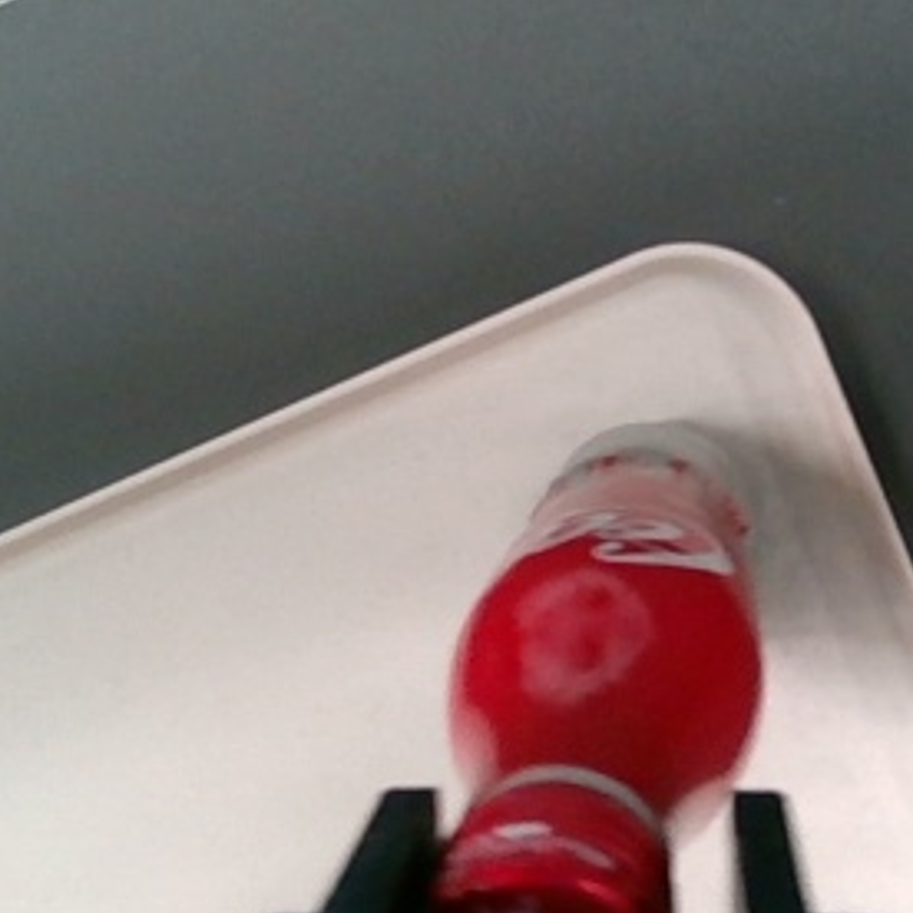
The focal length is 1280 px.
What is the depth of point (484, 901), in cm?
13.1
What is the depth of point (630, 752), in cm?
17.1
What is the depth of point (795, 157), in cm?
31.1
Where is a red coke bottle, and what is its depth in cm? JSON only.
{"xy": [607, 666], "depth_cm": 17.8}
